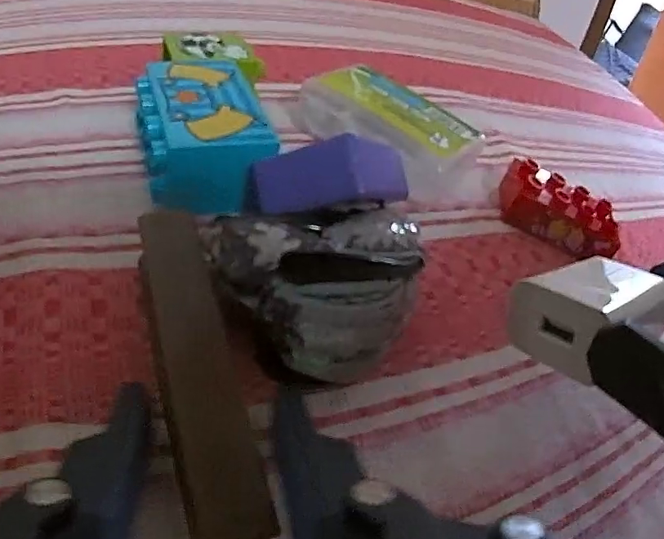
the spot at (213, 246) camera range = 13.5 cm
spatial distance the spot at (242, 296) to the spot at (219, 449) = 4.7 cm
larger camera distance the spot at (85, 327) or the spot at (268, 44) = the spot at (268, 44)
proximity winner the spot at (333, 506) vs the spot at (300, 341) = the spot at (333, 506)
